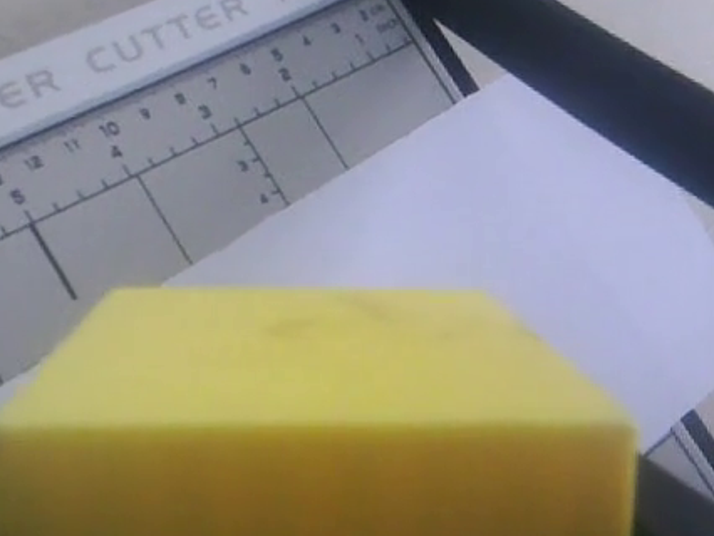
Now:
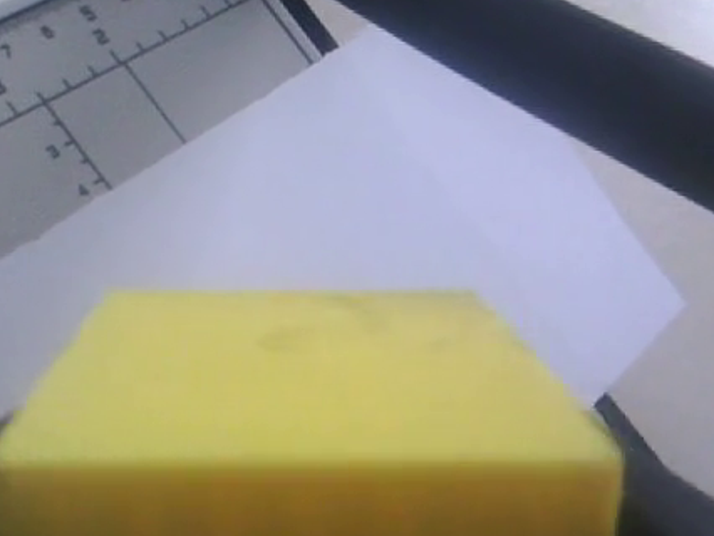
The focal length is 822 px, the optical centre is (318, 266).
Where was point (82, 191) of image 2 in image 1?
[263, 199]
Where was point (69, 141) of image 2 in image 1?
[256, 158]
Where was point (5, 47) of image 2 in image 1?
[213, 80]
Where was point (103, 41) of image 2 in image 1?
[286, 77]
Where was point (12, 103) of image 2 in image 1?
[215, 125]
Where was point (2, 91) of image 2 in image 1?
[208, 115]
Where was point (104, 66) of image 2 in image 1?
[286, 98]
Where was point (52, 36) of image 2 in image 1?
[249, 72]
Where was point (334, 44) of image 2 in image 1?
[475, 87]
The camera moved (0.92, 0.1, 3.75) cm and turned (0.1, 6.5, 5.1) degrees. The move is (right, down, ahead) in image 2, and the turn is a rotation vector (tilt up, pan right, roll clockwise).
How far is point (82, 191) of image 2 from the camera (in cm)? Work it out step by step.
In image 1: (263, 199)
Lens distortion: small
With the camera's turn undone = (263, 199) rotated by (-0.1, -6.5, -5.1) degrees = (163, 209)
Parallax in x = 163 − 82 = 81 px
Pixels from centre = 163 − 318 = -155 px
Depth = (focal length × move right − pixels from centre × move ahead) / parallax = (822 × 0.92 − (-155) × 3.75) / 81 = (756.24 − (-581.25)) / 81 = 1337.49 / 81 = 16.5 cm
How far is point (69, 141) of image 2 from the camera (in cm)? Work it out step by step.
In image 1: (256, 158)
Lens distortion: small
With the camera's turn undone = (256, 158) rotated by (-0.1, -6.5, -5.1) degrees = (152, 168)
Parallax in x = 152 − 69 = 83 px
Pixels from centre = 152 − 318 = -166 px
Depth = (focal length × move right − pixels from centre × move ahead) / parallax = (822 × 0.92 − (-166) × 3.75) / 83 = (756.24 − (-622.5)) / 83 = 1378.74 / 83 = 16.6 cm
